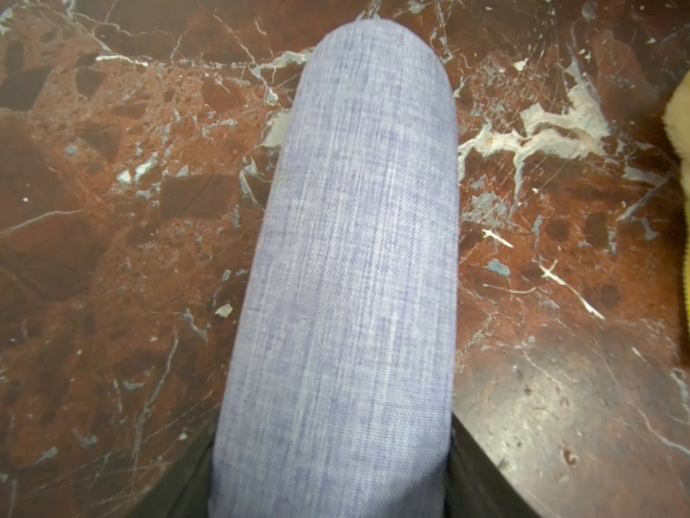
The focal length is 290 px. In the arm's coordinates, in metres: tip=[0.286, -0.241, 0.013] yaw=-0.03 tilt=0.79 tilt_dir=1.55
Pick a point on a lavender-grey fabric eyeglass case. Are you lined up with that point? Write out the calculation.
Lavender-grey fabric eyeglass case: at (349, 251)
Spot straight below the gripper: (333, 422)
Error right in the image ≈ 0.006 m
Error up in the image ≈ 0.044 m
Image right, in the arm's axes = (cos(yaw), sin(yaw)) = (cos(-0.03), sin(-0.03)) = (1.000, -0.030)
Image up, in the arm's axes = (-sin(yaw), cos(yaw)) = (0.030, 1.000)
Move = error right × image right + error up × image up = 0.006 × (1.000, -0.030) + 0.044 × (0.030, 1.000) = (0.007, 0.044) m
New position = tip + move = (0.286, -0.241) + (0.007, 0.044) = (0.293, -0.197) m
Length of the move = √(0.007² + 0.044²) = 0.045 m
Lined up (within 0.02 m)? 0.045 ≥ 0.02, so no
